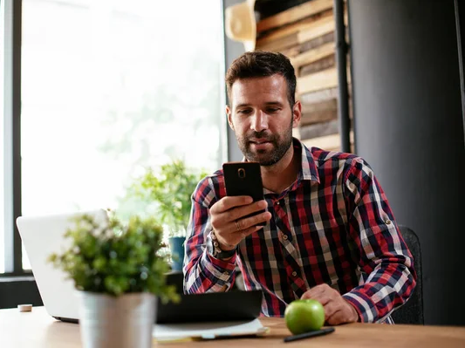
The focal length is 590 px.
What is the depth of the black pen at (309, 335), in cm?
119.3
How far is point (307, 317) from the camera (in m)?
1.214
